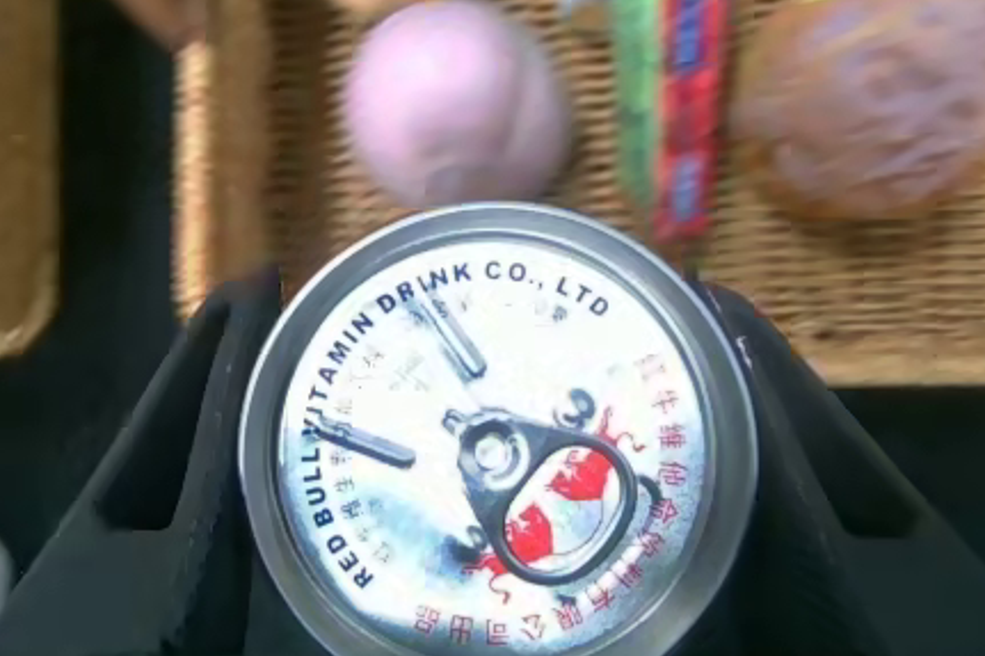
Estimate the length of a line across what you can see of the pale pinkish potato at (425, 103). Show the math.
True span ~ 6.5 cm
Edge pixels: (341, 111), (564, 91)
Span in pixels = sqrt((564 - 341)**2 + (111 - 91)**2) = 224 px
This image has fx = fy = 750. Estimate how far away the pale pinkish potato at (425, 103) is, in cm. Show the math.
Depth = focal length * true span / span in pixels = 750 * 6.5 / 224 = 21.8 cm
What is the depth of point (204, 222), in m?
0.19
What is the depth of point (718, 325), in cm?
9.6
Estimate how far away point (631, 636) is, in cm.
9.0
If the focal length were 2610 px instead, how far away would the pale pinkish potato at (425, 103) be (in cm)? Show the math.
Depth = focal length * true span / span in pixels = 2610 * 6.5 / 224 = 75.7 cm
